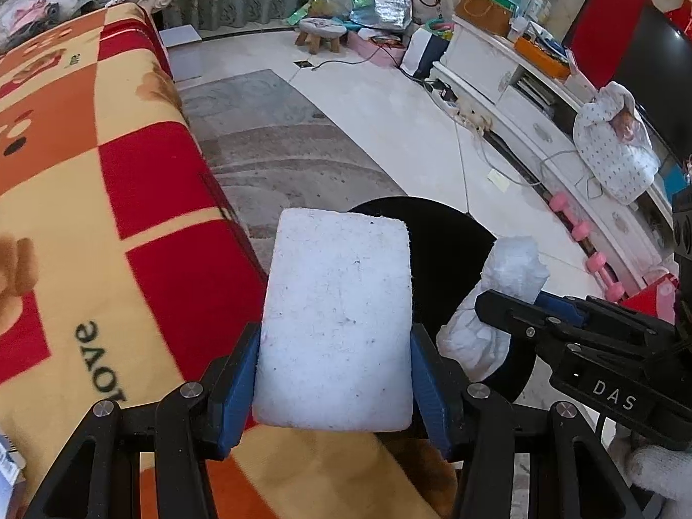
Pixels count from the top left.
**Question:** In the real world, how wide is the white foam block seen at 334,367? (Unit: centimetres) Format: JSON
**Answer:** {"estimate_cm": 5.4}

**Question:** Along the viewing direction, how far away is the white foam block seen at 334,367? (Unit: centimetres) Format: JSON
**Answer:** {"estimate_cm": 10.3}

